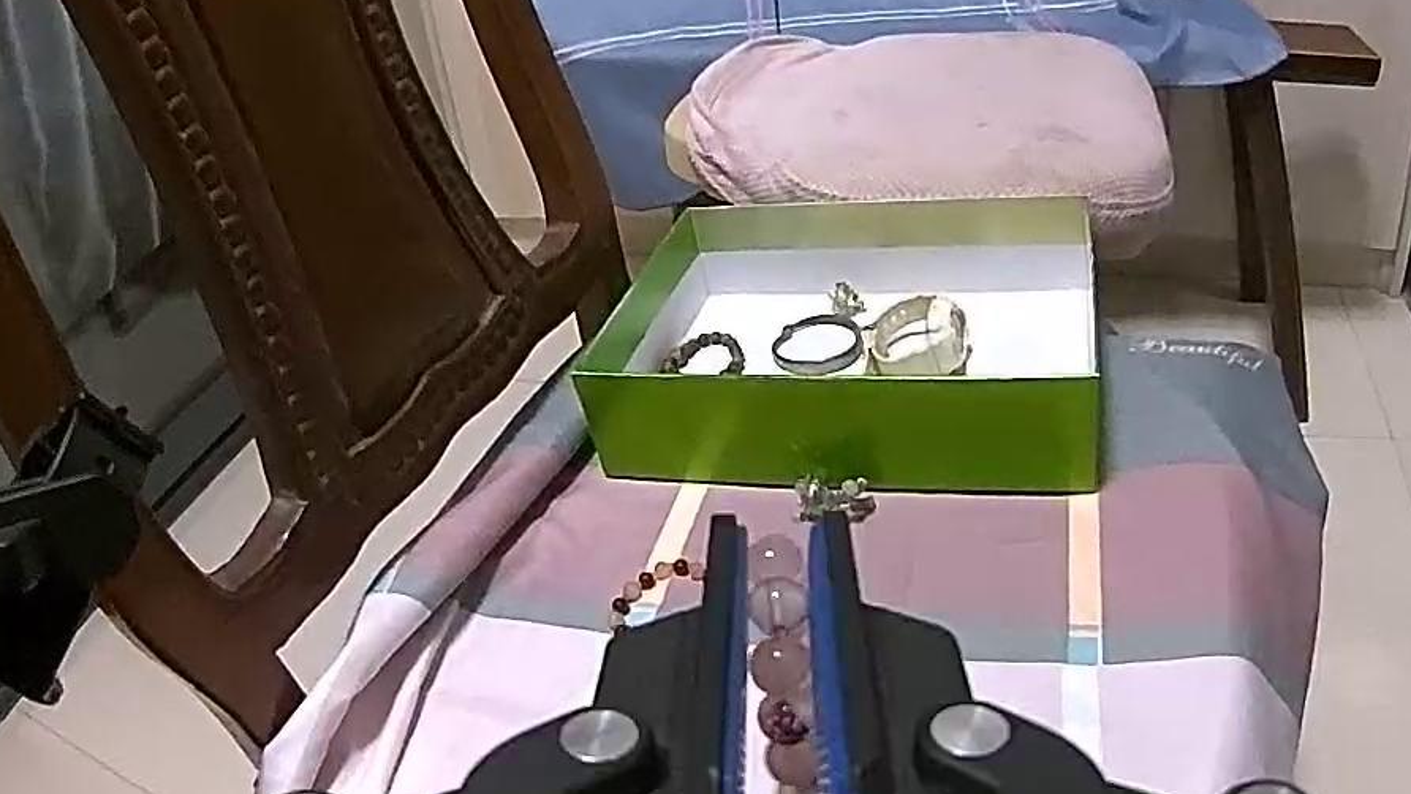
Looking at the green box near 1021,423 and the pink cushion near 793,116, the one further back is the pink cushion.
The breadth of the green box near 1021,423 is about 30.6 cm.
